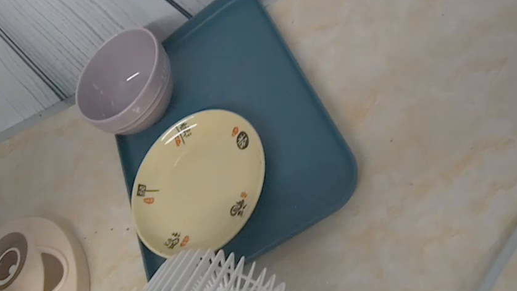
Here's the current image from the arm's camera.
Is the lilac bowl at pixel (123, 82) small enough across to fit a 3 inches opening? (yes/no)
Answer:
No.
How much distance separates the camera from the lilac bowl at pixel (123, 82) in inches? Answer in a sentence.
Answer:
Relative to the camera, the lilac bowl at pixel (123, 82) sits at a depth of 19.1 inches.
